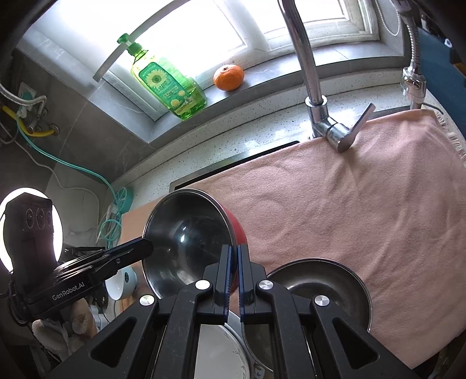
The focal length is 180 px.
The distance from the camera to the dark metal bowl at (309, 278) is 6.8 in.
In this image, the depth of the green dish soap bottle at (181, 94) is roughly 13.7 in.
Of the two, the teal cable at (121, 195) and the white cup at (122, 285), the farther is the teal cable.
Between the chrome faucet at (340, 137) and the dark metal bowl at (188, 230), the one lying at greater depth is the chrome faucet.
